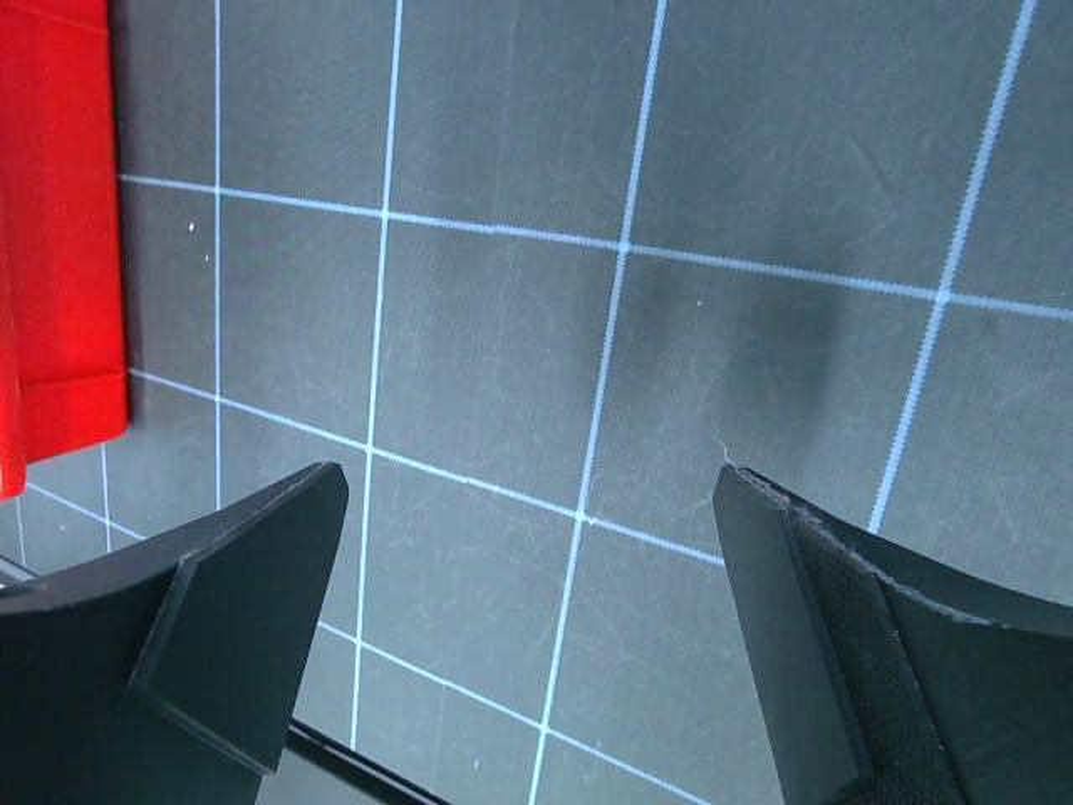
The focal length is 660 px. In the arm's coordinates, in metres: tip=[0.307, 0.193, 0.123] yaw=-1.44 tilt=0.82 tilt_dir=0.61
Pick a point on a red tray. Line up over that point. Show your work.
Red tray: pixel (61, 306)
Spot straight below the gripper: (662, 406)
Error right in the picture ≈ -0.304 m
Error up in the picture ≈ 0.034 m
Picture right, in the arm's axes = (cos(yaw), sin(yaw)) = (cos(-1.44), sin(-1.44)) = (0.130, -0.991)
Picture up, in the arm's axes = (-sin(yaw), cos(yaw)) = (0.991, 0.130)
Move = error right · picture right + error up · picture up = -0.304 · (0.130, -0.991) + 0.034 · (0.991, 0.130) = (-0.006, 0.306) m
New position = tip + move = (0.307, 0.193) + (-0.006, 0.306) = (0.301, 0.499) m
Distance to move = √((-0.006)² + 0.306²) = 0.306 m
Lined up before moving (within 0.02 m)? 0.306 ≥ 0.02, so no
